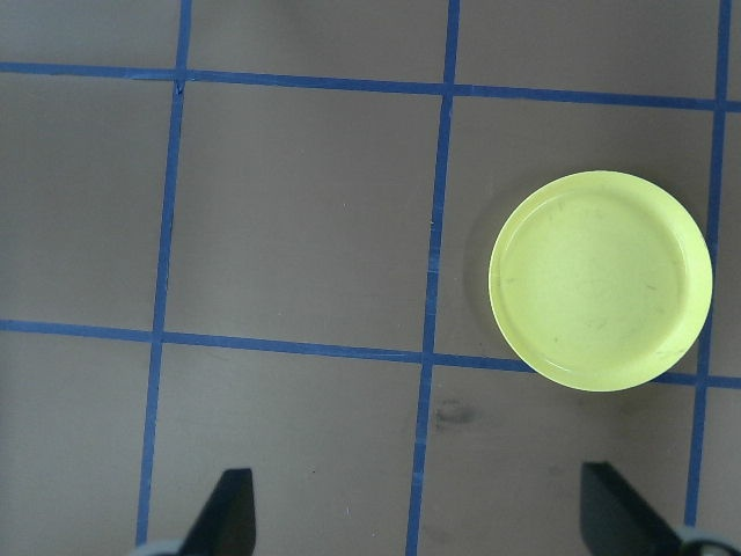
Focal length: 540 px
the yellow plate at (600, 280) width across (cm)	18.5
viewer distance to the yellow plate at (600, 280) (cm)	46.3
